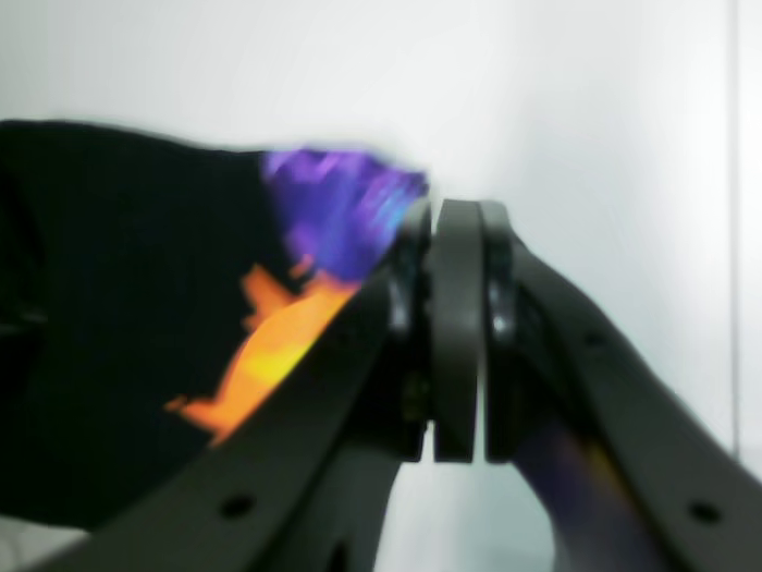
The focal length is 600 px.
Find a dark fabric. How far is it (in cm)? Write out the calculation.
Pixel: (110, 224)
Endpoints: (64, 524), (131, 133)
Apparent size = √((131 - 64)² + (524 - 133)²) = 397 px
True size ≈ 21.4 cm
Depth = focal length × true size / apparent size = 600 × 21.4 / 397 = 32.3 cm
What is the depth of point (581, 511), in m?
0.075
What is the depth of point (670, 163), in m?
0.191
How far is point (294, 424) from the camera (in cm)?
7.0
